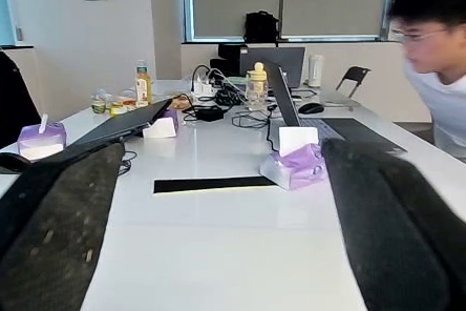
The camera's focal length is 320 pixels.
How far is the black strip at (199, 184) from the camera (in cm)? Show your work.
Physical span ≈ 23.9 cm
Edge pixels: (153, 187), (273, 181)
Apparent span = √((273 − 153)² + (187 − 181)²) = 120 px
Distance from the camera = focal length × physical span / apparent span = 320 × 23.9 / 120 = 63.7 cm
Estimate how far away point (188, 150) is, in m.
0.82
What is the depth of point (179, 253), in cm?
43.7
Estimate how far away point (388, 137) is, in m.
0.90
